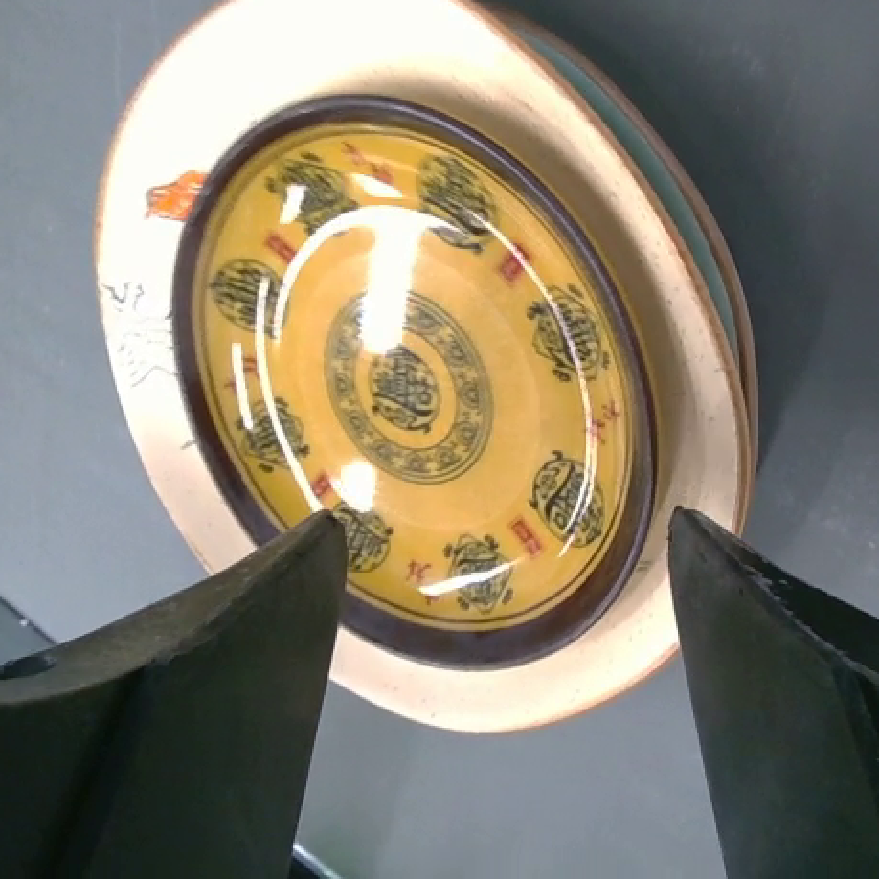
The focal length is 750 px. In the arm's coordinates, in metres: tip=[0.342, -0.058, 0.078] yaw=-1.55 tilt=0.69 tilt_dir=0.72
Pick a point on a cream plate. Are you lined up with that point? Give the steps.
Cream plate: at (688, 345)
Going straight down, the gripper lands at: (581, 459)
Error right in the picture ≈ 0.026 m
Error up in the picture ≈ 0.034 m
Picture right, in the arm's axes = (cos(yaw), sin(yaw)) = (cos(-1.55), sin(-1.55)) = (0.021, -1.000)
Picture up, in the arm's axes = (-sin(yaw), cos(yaw)) = (1.000, 0.021)
Move = error right × picture right + error up × picture up = 0.026 × (0.021, -1.000) + 0.034 × (1.000, 0.021) = (0.035, -0.025) m
Target = tip + move = (0.342, -0.058) + (0.035, -0.025) = (0.377, -0.083) m
Length of the move = √(0.035² + (-0.025)²) = 0.043 m
Lined up (within 0.02 m)? 0.043 ≥ 0.02, so no
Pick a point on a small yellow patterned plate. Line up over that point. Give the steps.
Small yellow patterned plate: at (410, 374)
Going straight down, the gripper lands at: (581, 459)
Error right in the picture ≈ -0.052 m
Error up in the picture ≈ 0.013 m
Picture right, in the arm's axes = (cos(yaw), sin(yaw)) = (cos(-1.55), sin(-1.55)) = (0.021, -1.000)
Picture up, in the arm's axes = (-sin(yaw), cos(yaw)) = (1.000, 0.021)
Move = error right × picture right + error up × picture up = -0.052 × (0.021, -1.000) + 0.013 × (1.000, 0.021) = (0.012, 0.052) m
Target = tip + move = (0.342, -0.058) + (0.012, 0.052) = (0.354, -0.006) m
Length of the move = √(0.012² + 0.052²) = 0.053 m
Lined up before moving (within 0.02 m)? 0.053 ≥ 0.02, so no
